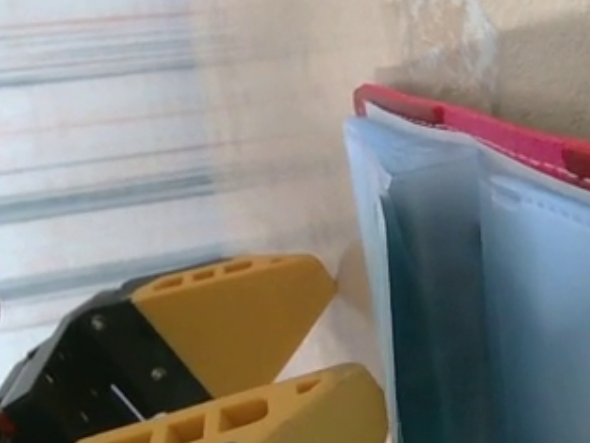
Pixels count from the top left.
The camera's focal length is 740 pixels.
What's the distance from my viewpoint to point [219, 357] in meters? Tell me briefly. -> The camera sees point [219, 357] at a depth of 0.255 m.
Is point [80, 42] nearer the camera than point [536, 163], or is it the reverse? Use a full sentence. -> For point [80, 42] versus point [536, 163], closer to the camera is point [536, 163].
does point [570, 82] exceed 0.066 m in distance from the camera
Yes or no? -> Yes
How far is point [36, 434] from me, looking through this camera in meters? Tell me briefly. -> The camera depth at point [36, 434] is 0.204 m.
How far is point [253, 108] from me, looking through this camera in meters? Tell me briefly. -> Point [253, 108] is at a depth of 0.359 m.
